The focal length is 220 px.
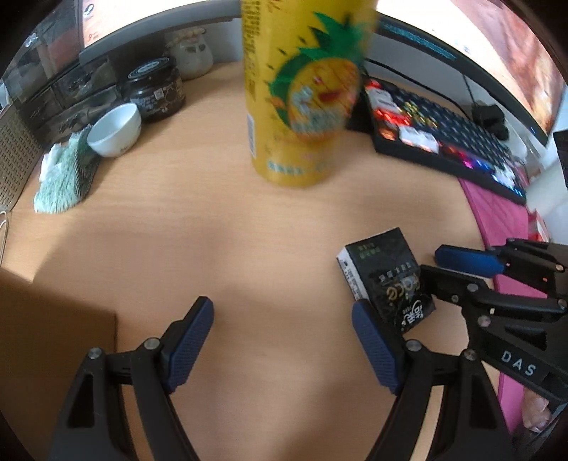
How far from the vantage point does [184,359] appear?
0.230 ft

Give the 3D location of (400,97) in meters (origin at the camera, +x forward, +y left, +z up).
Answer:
(0.193, -0.142, 0.171)

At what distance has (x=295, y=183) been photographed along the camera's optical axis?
0.155 meters

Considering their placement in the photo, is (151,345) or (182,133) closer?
(151,345)

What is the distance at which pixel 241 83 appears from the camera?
0.227 m

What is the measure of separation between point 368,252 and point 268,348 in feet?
0.264

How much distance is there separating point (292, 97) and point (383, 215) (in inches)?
4.23

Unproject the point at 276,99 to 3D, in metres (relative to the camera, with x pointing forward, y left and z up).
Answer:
(0.095, 0.003, 0.071)

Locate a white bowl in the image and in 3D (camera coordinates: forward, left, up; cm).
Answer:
(113, 131), at (16.3, 18.6, 11.9)

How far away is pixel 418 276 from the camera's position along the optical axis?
11.3cm

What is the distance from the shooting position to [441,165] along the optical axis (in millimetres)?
168

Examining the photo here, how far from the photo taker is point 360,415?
9.7cm

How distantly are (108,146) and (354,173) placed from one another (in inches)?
9.60

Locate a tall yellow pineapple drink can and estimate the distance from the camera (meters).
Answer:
(301, 106), 0.096 meters

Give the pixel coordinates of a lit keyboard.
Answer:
[443,138]

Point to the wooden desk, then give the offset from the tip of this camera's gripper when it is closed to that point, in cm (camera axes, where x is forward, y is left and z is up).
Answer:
(213,248), offset (0.9, 4.6, 2.9)

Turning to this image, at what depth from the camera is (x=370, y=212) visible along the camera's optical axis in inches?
6.01

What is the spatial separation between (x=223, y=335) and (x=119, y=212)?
0.137 meters

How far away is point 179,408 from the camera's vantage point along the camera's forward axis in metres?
0.096

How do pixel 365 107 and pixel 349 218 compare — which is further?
pixel 365 107

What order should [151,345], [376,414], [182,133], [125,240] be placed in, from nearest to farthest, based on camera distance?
1. [151,345]
2. [376,414]
3. [125,240]
4. [182,133]

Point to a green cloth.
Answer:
(60, 177)

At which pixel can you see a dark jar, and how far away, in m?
(154,88), 0.159 m
